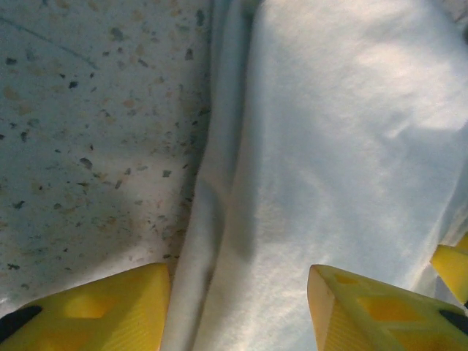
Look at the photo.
| remaining stroke from the gripper tips to the white fabric seen at (333, 166) | 51 millimetres |
| Wrist image vertical direction from the tool axis for the white fabric seen at (333, 166) | Up |
| left or right from the fingertips to the white fabric seen at (333, 166) | Right |
